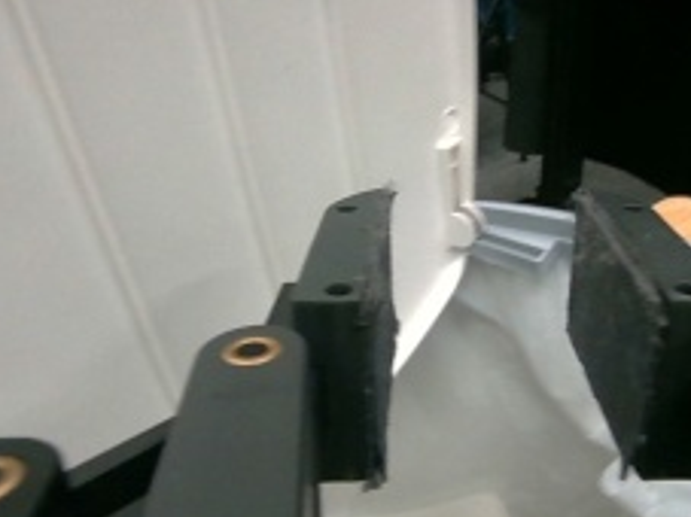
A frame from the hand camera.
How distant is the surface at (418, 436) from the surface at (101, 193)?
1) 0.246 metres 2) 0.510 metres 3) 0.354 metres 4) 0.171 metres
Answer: 4
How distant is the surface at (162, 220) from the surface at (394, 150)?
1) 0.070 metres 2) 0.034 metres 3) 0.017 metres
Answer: 1
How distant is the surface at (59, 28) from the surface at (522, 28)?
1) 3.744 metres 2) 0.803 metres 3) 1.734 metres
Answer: 3
